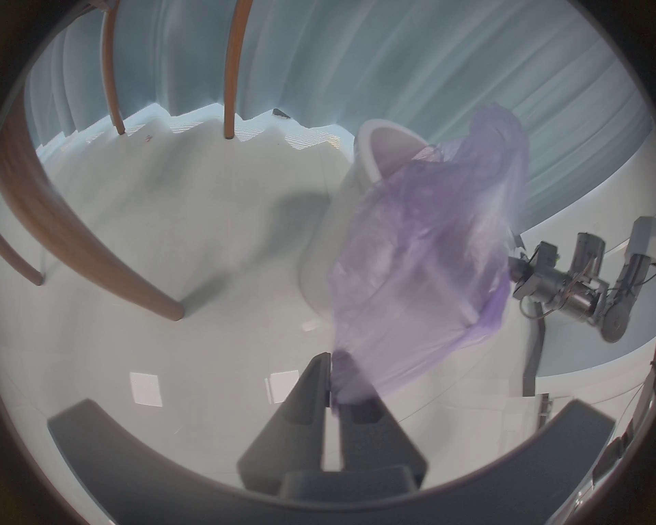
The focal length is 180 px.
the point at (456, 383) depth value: 35.8 centimeters
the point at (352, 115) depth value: 46.0 centimeters
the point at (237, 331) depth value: 23.9 centimeters
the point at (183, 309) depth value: 21.5 centimeters
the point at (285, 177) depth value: 38.2 centimeters
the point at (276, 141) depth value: 41.8 centimeters
